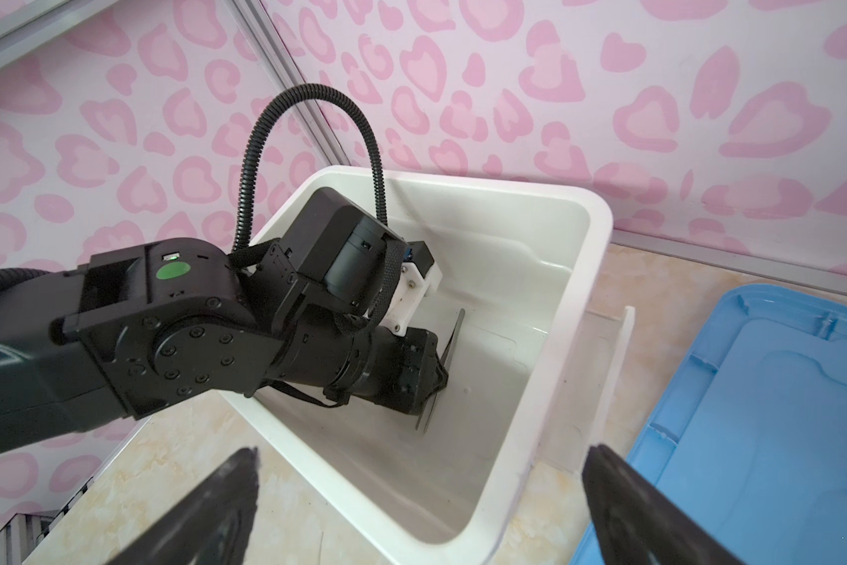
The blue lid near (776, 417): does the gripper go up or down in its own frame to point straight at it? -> down
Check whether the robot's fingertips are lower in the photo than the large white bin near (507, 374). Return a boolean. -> true
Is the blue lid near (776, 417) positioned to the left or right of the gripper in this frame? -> right
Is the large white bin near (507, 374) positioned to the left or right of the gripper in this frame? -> right
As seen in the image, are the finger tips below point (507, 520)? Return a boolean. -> false
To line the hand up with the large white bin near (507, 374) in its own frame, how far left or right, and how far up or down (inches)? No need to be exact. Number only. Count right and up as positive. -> 4, -6
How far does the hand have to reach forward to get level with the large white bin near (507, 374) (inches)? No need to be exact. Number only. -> 8
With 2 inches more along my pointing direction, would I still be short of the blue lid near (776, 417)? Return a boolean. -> true
